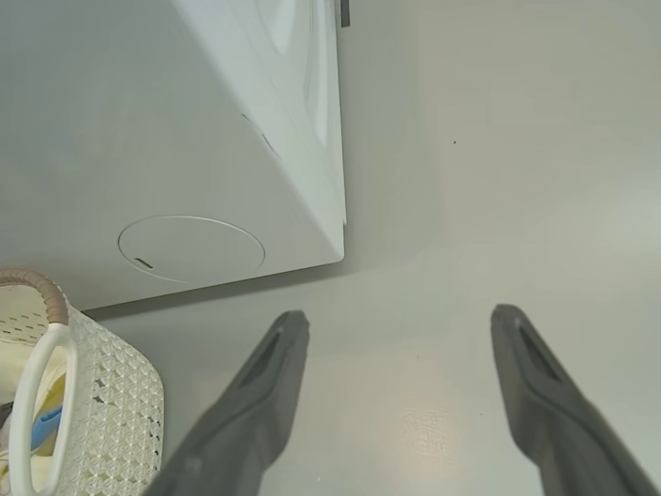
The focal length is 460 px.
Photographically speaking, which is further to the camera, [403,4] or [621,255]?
[403,4]

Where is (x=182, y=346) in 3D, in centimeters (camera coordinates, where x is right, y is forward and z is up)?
(-13.0, 43.4, -8.8)

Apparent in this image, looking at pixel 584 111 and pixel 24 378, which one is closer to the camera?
pixel 24 378

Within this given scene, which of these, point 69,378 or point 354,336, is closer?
point 69,378

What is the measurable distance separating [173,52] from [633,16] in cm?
48.6

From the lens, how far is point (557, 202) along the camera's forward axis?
1.265 ft

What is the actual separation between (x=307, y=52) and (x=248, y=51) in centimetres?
14.0

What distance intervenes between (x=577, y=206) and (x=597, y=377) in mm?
148

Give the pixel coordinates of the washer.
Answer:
[82, 113]

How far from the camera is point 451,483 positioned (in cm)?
30.9

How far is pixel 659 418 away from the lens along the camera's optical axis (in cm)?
28.4

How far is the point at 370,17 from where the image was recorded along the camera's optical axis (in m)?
0.586

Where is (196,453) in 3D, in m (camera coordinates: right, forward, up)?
(-0.019, 0.070, -0.030)

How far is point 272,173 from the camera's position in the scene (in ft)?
0.952

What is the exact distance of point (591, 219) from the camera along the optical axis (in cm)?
36.7

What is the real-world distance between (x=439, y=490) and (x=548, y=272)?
0.186 m

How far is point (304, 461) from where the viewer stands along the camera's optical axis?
0.351 m

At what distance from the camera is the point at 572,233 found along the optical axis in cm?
36.7
